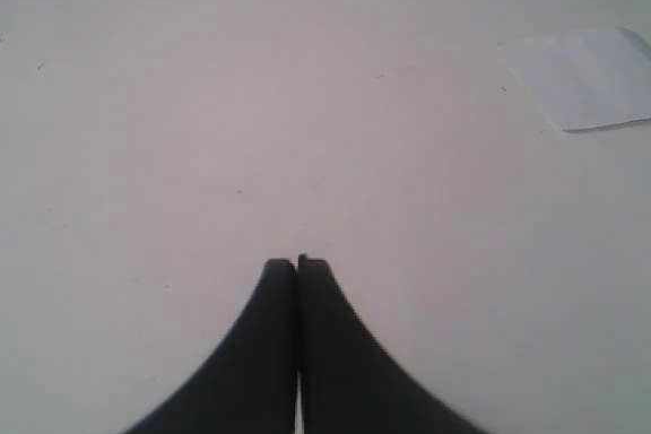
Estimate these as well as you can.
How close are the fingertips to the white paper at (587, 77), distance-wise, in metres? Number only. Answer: 0.367
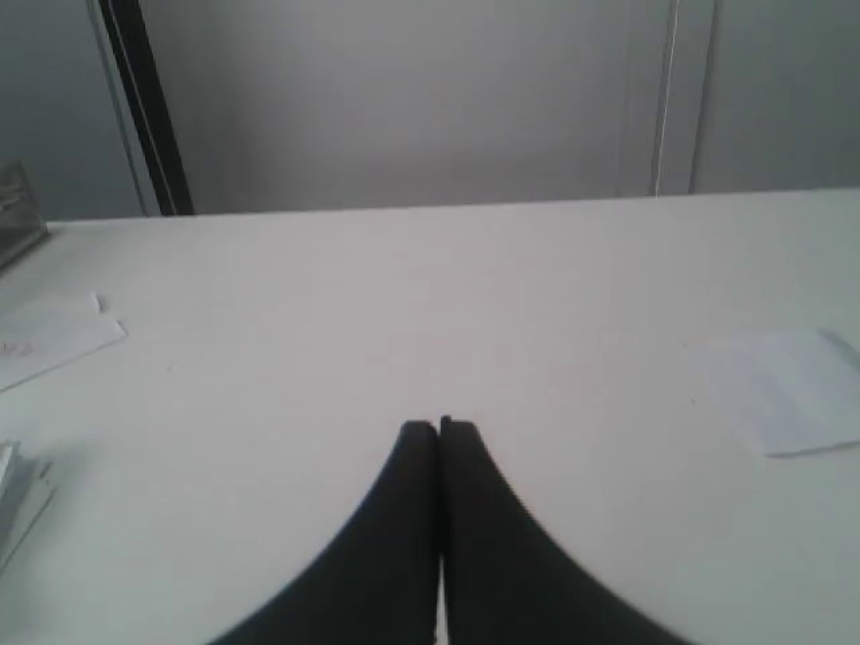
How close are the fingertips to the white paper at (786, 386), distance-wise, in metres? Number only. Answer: 0.384
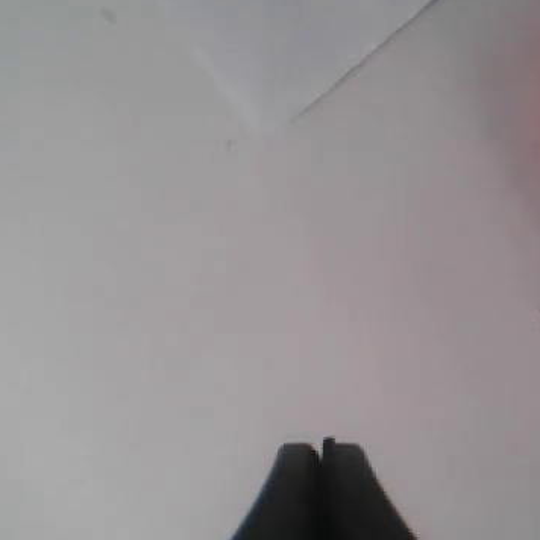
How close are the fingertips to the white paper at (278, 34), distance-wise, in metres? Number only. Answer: 0.162
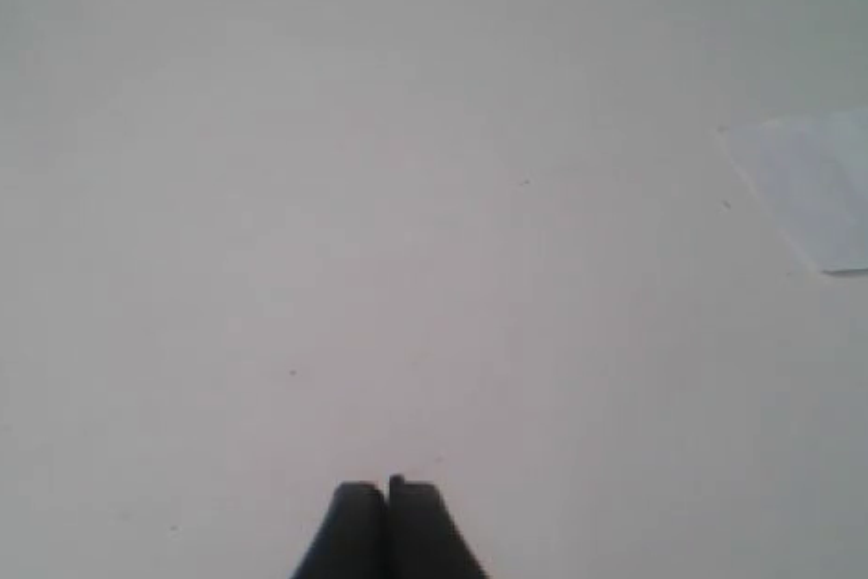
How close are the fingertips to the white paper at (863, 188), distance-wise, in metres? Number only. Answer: 0.365
